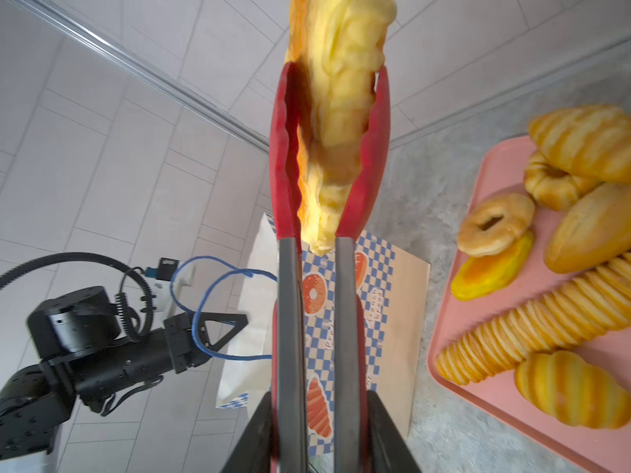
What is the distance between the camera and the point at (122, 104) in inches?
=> 26.0 inches
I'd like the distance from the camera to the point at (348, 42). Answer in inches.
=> 4.1 inches
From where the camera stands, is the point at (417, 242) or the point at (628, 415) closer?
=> the point at (628, 415)
